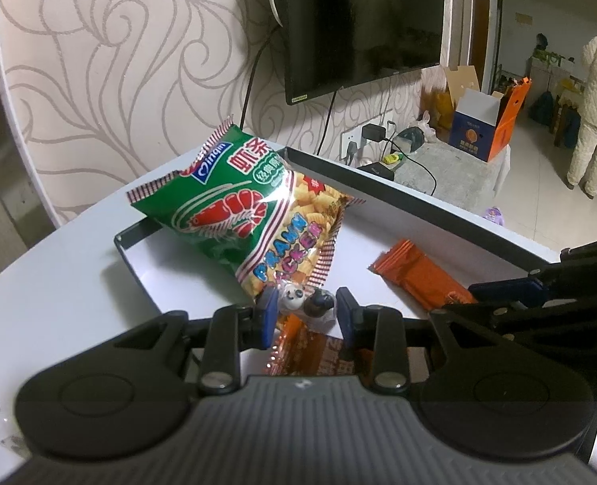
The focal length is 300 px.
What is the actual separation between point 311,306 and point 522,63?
5.268 m

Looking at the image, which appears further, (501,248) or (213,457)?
(501,248)

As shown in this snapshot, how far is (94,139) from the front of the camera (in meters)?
0.344

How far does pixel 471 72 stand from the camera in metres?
1.130

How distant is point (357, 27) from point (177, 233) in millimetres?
633

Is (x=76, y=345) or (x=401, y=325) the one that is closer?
(x=401, y=325)

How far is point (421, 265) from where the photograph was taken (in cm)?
18.8

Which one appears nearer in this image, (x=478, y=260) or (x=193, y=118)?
(x=478, y=260)

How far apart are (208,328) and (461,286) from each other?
15.2 centimetres

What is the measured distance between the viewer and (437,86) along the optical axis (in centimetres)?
126.8

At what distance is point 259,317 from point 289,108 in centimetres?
60.9

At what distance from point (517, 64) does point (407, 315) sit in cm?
522.9

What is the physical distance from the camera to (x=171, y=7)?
31.8cm

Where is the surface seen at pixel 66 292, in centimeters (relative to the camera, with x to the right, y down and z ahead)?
(-19.5, 4.6, 19.0)

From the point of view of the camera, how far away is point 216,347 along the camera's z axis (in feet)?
0.251

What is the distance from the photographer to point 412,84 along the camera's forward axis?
1.032 metres

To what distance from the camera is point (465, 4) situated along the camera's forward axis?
1009mm

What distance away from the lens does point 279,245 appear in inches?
6.70

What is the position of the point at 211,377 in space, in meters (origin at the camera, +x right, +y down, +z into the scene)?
(-0.020, 0.032, 0.062)

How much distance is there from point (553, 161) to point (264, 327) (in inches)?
133.87

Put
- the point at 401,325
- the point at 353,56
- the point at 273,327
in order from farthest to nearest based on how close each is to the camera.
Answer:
the point at 353,56 → the point at 273,327 → the point at 401,325

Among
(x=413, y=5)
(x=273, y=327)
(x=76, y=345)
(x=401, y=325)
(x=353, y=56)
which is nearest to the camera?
(x=401, y=325)

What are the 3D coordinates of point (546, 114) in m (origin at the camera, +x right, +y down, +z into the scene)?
(3.528, -1.742, 2.799)
